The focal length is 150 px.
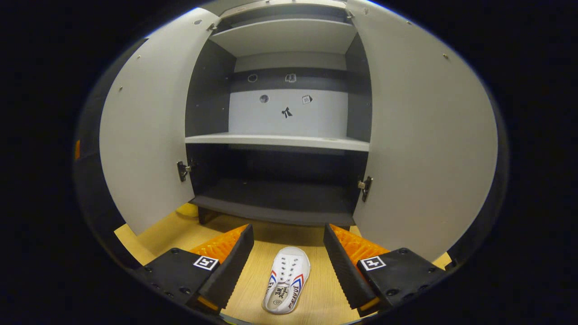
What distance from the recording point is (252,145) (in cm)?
56.1

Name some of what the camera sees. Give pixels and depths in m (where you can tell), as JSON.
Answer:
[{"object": "wood floor", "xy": [153, 237]}, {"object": "open shoe cabinet", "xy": [275, 141], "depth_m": 0.287}, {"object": "white sneaker", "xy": [287, 286]}]

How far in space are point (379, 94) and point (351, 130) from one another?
0.249 metres

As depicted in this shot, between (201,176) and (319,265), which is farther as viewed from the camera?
(201,176)

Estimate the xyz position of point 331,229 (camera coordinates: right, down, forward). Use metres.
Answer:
(0.040, 0.070, 0.124)

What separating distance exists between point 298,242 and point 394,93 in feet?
1.491

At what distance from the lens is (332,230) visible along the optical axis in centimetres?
12.2

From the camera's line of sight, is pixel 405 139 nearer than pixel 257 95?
Yes

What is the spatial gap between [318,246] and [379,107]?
0.414 metres

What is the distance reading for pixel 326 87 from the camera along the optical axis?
0.474 m

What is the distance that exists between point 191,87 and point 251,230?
17.46 inches

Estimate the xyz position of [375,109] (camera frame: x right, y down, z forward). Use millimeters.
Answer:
(169, -126, 230)

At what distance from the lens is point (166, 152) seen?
0.257 metres

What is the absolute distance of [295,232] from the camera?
40.8cm

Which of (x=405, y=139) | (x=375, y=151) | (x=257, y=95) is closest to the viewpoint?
(x=405, y=139)

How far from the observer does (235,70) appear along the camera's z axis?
475mm

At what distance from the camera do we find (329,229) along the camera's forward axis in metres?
0.126

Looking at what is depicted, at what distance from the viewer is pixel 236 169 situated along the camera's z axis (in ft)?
1.963
